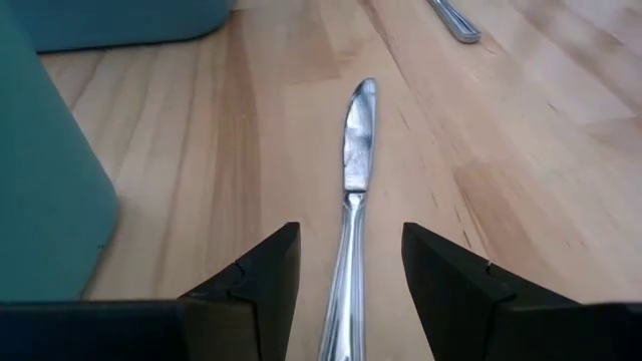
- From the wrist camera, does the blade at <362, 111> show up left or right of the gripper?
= right
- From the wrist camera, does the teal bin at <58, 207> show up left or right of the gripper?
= left
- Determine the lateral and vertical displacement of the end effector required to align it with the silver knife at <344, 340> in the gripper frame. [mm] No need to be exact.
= left by 2 and down by 45
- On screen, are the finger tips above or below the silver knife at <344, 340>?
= above
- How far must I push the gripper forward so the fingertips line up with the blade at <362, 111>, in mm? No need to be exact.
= 122
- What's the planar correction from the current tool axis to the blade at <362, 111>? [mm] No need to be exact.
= right by 15 and up by 27
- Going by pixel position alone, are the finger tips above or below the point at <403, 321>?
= above
